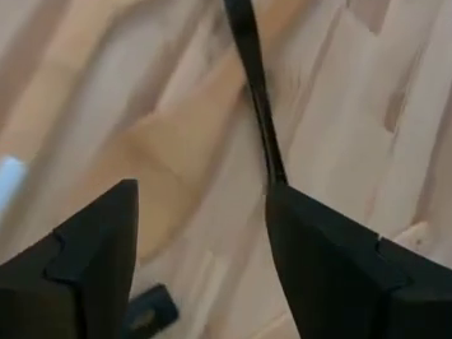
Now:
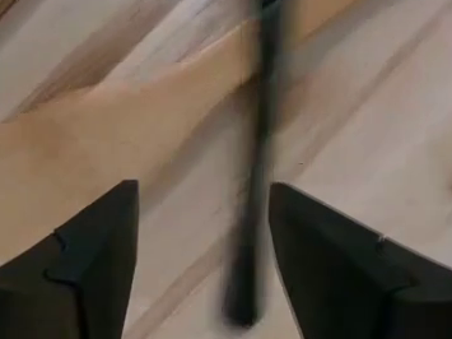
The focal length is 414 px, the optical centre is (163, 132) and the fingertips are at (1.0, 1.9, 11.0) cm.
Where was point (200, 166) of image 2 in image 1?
[234, 151]
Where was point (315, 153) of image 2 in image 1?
[297, 124]
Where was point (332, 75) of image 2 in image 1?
[289, 73]
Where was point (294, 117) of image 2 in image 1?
[277, 104]
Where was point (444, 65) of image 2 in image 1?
[350, 49]
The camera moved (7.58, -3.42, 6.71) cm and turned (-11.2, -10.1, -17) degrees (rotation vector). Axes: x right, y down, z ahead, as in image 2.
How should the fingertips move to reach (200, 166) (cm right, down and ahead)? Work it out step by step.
Match in image 1: (234, 151)
Lens distortion: small
Corrected for the turn = (234, 151) rotated by (11.2, 10.1, 17) degrees = (315, 102)
Disparity in x = 315 - 200 = 115 px
Pixels from centre = 315 - 163 = 152 px
Depth = (focal length * move right - pixels from centre * move ahead) / disparity = (414 * 7.58 - 152 * 6.71) / 115 = (3138.12 - 1019.92) / 115 = 2118.2 / 115 = 18.4 cm
Right of the camera = (x - centre x) * depth / focal length = (200 - 163) * 18.4 / 414 = 1.6 cm
Down from the camera = (y - centre y) * depth / focal length = (166 - 132) * 18.4 / 414 = 1.5 cm
From the fingertips = (right, down, depth) - fingertips = (1.6, 1.5, 18.4) - (1.0, 1.9, 11.0) = (0.6, -0.4, 7.4) cm
Between the fingers? no
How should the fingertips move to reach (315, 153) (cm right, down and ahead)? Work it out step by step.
Match in image 1: (297, 124)
Lens distortion: small
Corrected for the turn = (297, 124) rotated by (11.2, 10.1, 17) degrees = (394, 94)
Disparity in x = 394 - 315 = 79 px
Pixels from centre = 394 - 163 = 231 px
Depth = (focal length * move right - pixels from centre * move ahead) / disparity = (414 * 7.58 - 231 * 6.71) / 79 = (3138.12 - 1550.01) / 79 = 1588.11 / 79 = 20.1 cm
Right of the camera = (x - centre x) * depth / focal length = (315 - 163) * 20.1 / 414 = 7.4 cm
Down from the camera = (y - centre y) * depth / focal length = (153 - 132) * 20.1 / 414 = 1.0 cm
From the fingertips = (right, down, depth) - fingertips = (7.4, 1.0, 20.1) - (1.0, 1.9, 11.0) = (6.4, -0.9, 9.1) cm
Between the fingers? no
